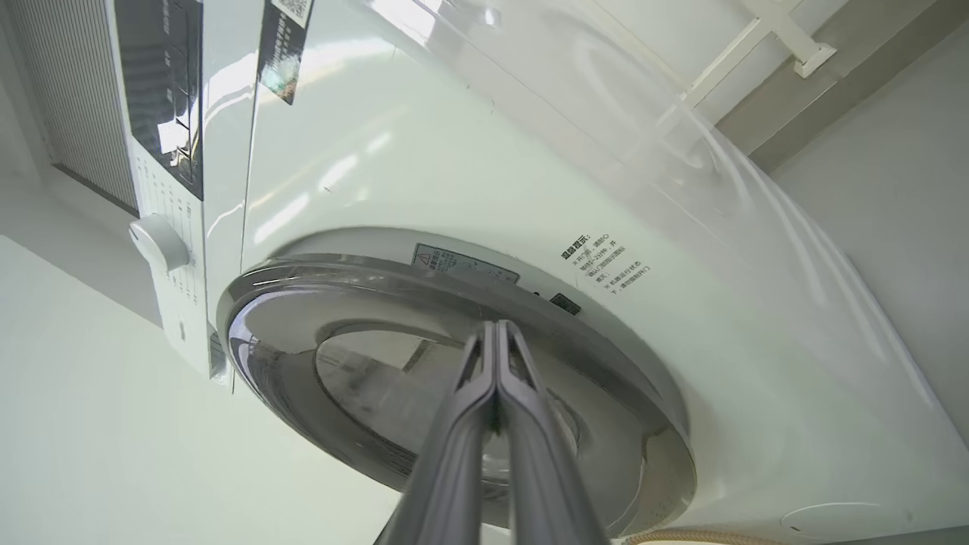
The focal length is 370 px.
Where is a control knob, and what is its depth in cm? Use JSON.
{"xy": [158, 242], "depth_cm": 30.6}
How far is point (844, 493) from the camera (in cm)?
28.0
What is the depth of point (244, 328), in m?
0.269
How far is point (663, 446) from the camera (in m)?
0.218
